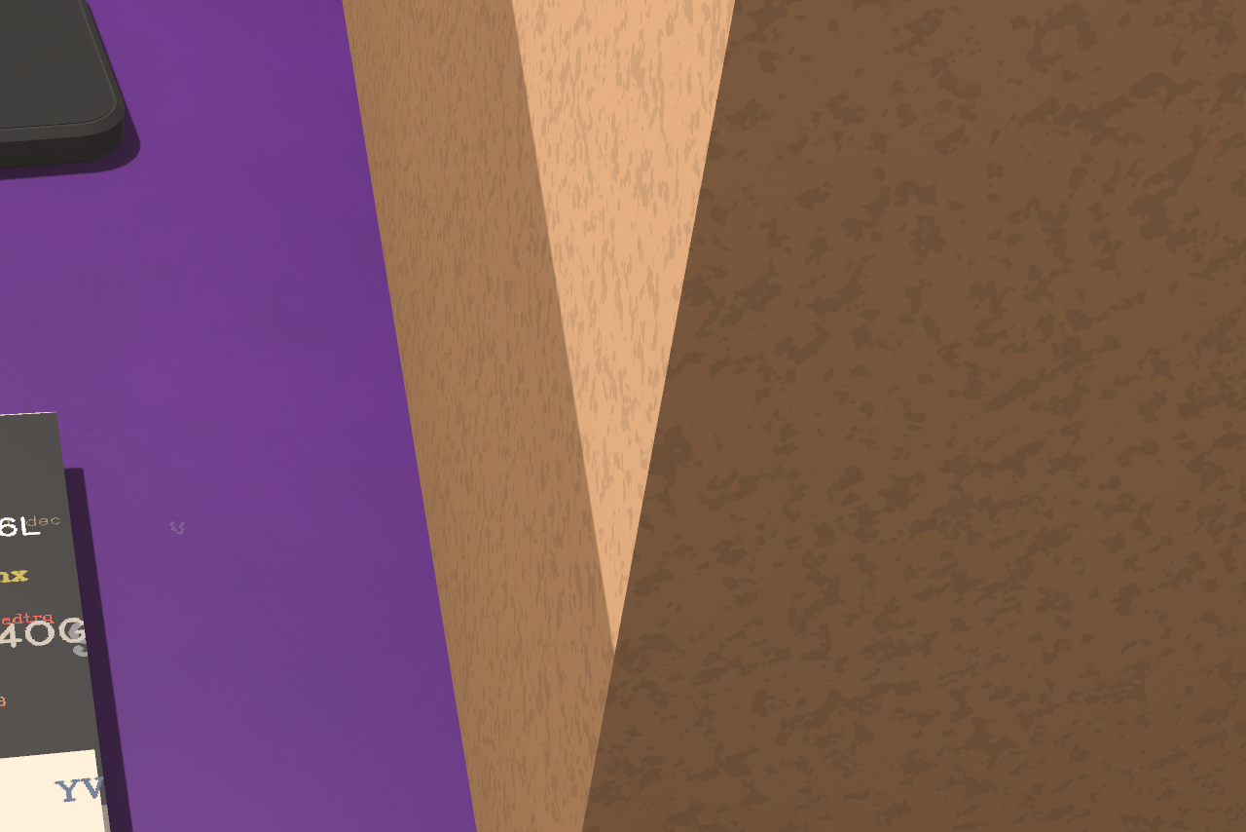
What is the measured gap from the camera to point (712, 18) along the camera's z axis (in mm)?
195

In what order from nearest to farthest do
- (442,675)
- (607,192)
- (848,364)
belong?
(848,364) → (607,192) → (442,675)

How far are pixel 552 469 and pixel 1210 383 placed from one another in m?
0.076

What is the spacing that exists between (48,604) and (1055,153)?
17.7cm

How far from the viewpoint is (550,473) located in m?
0.265

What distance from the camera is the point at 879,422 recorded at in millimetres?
219

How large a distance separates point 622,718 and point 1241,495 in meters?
0.065

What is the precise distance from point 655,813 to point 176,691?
0.105m

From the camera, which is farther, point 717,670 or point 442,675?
point 442,675

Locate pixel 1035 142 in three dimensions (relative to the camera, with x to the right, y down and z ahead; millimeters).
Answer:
(35, -23, 202)

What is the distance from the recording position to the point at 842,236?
0.205m

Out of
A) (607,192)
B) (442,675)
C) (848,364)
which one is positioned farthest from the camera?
(442,675)

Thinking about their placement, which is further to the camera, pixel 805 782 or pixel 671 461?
pixel 805 782

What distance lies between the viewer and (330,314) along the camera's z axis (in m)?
0.403

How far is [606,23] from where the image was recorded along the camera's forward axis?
235 millimetres

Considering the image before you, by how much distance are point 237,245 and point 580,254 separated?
179mm

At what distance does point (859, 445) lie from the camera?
221mm

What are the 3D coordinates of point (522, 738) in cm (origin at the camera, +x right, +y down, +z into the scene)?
(-1.2, 3.9, 28.3)

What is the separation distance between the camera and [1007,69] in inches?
7.75

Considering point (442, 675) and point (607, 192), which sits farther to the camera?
point (442, 675)

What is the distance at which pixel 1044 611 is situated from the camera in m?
0.239

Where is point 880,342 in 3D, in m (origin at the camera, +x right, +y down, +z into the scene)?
(0.023, -0.007, 0.213)

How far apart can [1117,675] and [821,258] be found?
2.66 inches
